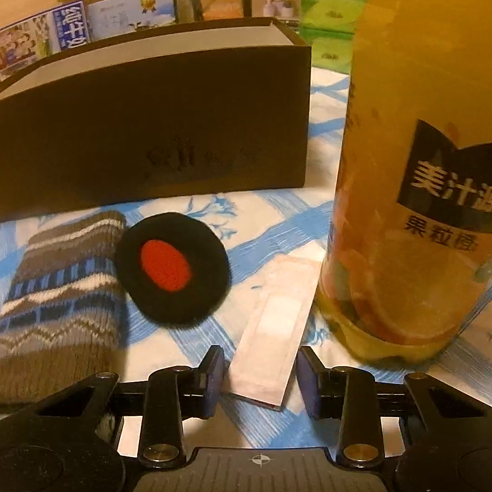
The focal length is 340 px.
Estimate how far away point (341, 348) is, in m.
0.174
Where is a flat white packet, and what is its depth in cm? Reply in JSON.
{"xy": [274, 322], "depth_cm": 16.7}
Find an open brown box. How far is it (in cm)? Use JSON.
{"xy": [124, 139], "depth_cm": 22.4}
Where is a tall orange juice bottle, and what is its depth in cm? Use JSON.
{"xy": [452, 184], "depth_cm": 8.5}
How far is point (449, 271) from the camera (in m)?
0.108
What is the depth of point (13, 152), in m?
0.214
